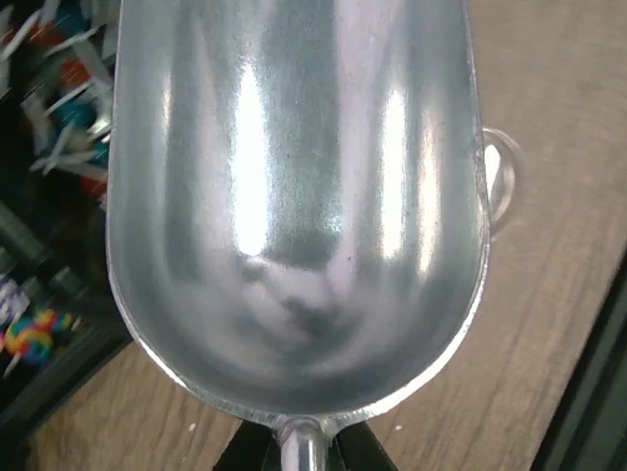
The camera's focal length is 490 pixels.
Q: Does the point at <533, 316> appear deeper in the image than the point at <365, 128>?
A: yes
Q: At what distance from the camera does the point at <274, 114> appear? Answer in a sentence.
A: It's 8.9 centimetres away.
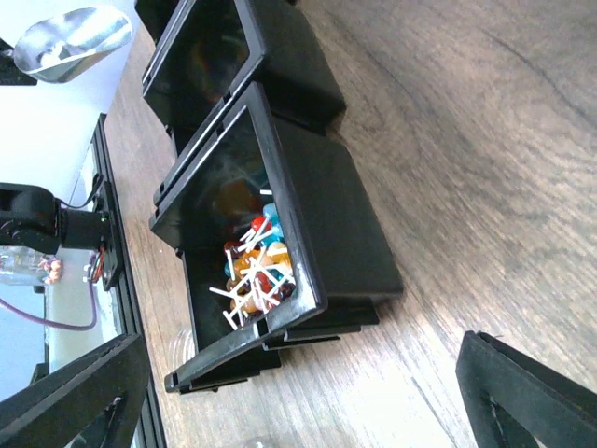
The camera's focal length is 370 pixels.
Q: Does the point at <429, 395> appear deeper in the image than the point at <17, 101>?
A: no
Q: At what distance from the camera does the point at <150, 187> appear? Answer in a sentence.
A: It's 49.2 centimetres away.
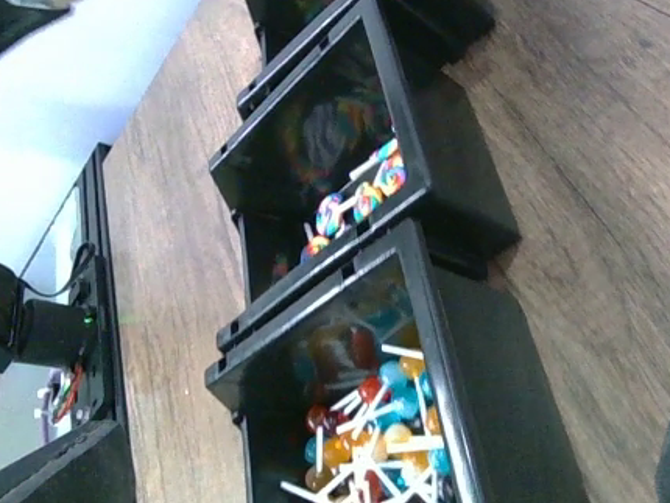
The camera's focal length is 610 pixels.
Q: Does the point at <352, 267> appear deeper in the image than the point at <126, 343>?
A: no
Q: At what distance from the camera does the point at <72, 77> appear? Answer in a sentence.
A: It's 76.8 centimetres away.
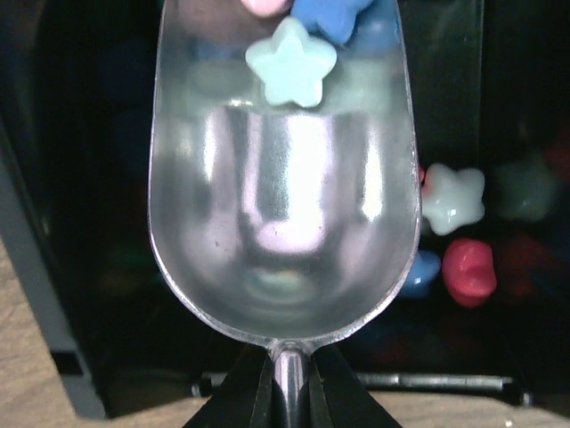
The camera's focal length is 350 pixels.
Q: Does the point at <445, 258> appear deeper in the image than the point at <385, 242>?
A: yes
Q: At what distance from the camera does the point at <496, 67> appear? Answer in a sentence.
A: It's 11.2 centimetres away.
